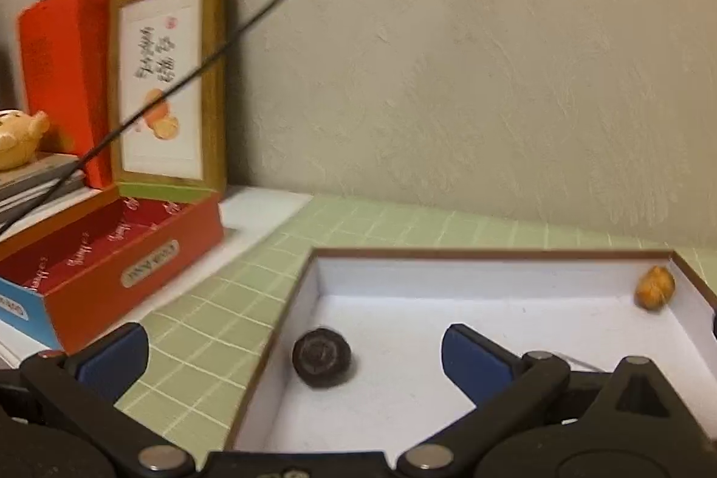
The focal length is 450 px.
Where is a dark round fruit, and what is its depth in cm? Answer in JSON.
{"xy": [321, 353], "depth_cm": 28.3}
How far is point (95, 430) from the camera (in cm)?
6.5
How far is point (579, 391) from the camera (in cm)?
8.0
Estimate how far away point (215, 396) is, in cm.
28.3
